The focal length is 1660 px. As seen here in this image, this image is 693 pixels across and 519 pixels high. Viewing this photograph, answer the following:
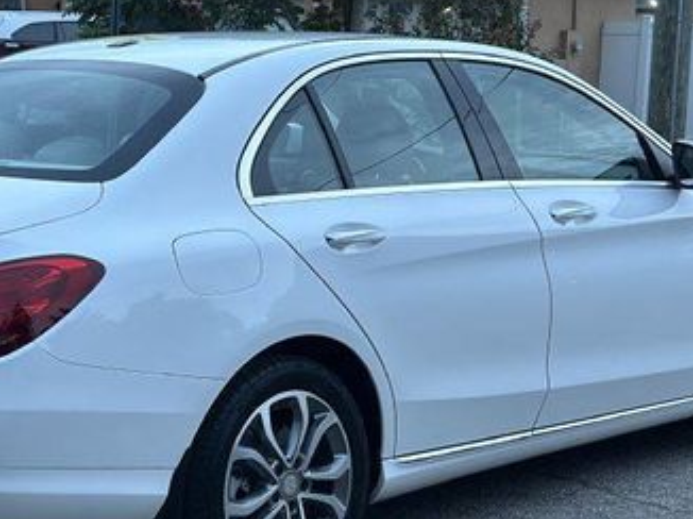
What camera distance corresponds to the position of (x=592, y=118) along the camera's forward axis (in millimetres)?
6157

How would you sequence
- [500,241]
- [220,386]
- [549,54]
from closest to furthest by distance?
1. [220,386]
2. [500,241]
3. [549,54]

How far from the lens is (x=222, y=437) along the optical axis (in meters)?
4.50

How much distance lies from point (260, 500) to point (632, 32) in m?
18.4

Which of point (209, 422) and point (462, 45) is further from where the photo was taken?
point (462, 45)

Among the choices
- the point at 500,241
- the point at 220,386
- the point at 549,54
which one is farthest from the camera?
the point at 549,54

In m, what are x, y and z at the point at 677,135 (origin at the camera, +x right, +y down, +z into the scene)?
(2.52, -0.95, 12.79)

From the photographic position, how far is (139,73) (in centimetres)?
515

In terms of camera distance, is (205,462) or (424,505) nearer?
(205,462)

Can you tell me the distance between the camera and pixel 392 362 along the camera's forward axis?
5002 mm

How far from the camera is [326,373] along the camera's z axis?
481 centimetres

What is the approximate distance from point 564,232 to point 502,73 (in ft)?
2.13

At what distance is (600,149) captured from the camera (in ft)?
20.2

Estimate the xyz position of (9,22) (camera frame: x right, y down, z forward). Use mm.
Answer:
(-4854, -3415, 23719)

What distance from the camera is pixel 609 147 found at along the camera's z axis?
20.3 ft

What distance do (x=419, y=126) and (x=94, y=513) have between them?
72.5 inches

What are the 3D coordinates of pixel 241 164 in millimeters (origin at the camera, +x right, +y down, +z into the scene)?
(-304, -273, 4790)

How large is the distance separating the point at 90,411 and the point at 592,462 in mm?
2876

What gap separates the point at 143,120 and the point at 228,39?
842 millimetres

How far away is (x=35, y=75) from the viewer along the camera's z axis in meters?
5.38

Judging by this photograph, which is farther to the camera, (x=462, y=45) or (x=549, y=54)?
(x=549, y=54)

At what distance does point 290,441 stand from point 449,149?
1266 millimetres

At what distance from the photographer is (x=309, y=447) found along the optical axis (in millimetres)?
4774
